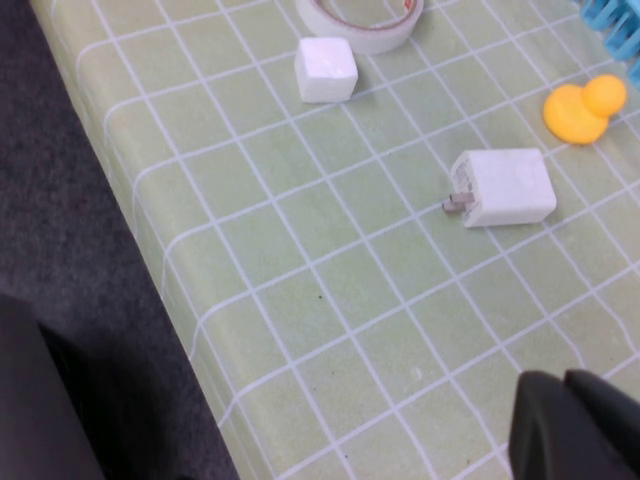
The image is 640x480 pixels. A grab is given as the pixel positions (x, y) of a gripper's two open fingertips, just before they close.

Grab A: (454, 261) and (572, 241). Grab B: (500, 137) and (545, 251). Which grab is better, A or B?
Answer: B

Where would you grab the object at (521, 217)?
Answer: [[469, 149], [481, 245]]

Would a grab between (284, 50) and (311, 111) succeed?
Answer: Yes

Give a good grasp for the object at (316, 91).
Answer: [[280, 80], [362, 74]]

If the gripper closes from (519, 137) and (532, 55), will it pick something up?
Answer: No

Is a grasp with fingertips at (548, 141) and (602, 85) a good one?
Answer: Yes

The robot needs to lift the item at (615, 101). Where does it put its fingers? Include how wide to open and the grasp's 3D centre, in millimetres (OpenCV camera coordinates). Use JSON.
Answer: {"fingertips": [[527, 91], [624, 132]], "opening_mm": 75, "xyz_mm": [185, -95, 428]}

